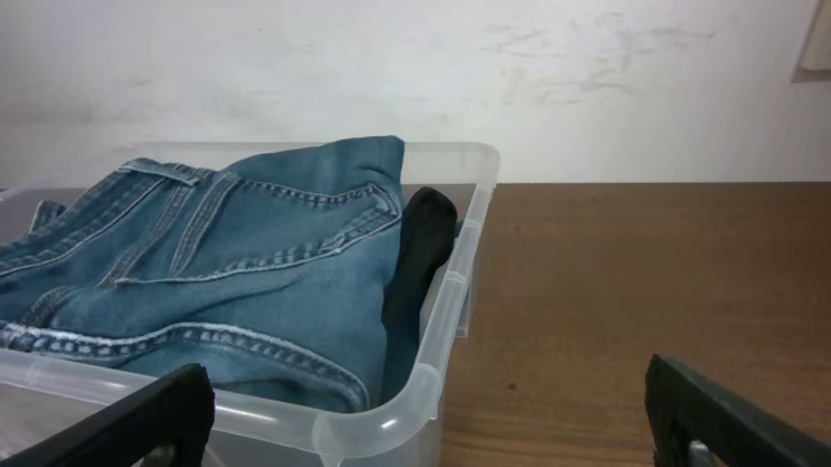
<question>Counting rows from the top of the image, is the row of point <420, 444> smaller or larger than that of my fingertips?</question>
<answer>larger</answer>
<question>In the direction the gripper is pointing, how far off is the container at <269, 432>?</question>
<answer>2.2 cm</answer>
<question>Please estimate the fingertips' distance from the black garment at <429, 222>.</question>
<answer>18.9 cm</answer>
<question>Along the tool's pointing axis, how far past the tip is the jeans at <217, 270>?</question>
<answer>12.8 cm</answer>
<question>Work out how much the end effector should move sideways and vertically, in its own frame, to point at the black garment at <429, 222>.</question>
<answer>1.0 cm right / 3.9 cm down</answer>
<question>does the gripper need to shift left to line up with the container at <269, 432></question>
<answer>yes</answer>
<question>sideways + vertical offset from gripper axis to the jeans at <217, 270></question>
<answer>10.7 cm left / 4.4 cm down</answer>
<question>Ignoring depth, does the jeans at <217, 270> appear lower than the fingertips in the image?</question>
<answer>no</answer>
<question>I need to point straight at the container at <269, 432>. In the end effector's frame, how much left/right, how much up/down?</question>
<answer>4.5 cm left / 4.2 cm down</answer>
